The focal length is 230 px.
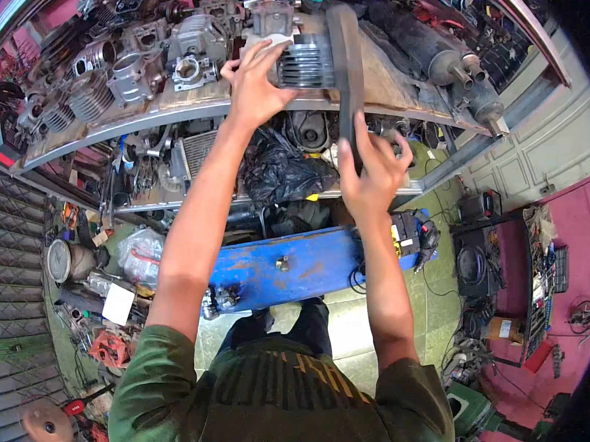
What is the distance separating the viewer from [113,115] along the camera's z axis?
1.065 feet

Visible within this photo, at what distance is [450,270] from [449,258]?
101mm

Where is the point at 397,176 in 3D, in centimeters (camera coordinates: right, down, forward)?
(12.9, -5.5, 26.2)

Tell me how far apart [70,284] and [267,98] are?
66.36 inches

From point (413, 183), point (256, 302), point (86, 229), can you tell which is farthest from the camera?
point (86, 229)

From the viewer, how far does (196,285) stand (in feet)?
0.951

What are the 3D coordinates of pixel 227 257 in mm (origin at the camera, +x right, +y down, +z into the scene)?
(-271, 149, 885)

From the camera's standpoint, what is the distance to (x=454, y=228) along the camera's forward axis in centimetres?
153.3

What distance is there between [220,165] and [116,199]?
89.7cm

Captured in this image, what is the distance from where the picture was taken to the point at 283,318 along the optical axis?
1.275 metres

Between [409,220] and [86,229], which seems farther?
[86,229]

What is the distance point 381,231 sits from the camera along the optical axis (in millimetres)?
310

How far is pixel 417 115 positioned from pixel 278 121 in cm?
59.9

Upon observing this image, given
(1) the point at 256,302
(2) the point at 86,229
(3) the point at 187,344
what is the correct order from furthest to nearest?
(2) the point at 86,229, (1) the point at 256,302, (3) the point at 187,344

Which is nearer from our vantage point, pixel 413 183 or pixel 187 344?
pixel 187 344

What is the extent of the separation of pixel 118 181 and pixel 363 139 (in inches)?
42.79

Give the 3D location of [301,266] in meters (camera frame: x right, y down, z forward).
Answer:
(0.029, 0.180, 0.901)

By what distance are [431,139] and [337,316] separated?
1.557 meters

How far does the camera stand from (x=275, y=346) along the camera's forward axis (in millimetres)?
492

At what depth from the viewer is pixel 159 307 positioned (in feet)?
0.771

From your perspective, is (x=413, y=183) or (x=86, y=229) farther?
(x=86, y=229)

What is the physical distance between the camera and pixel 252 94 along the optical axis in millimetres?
286

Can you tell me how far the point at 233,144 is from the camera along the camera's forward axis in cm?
30.6
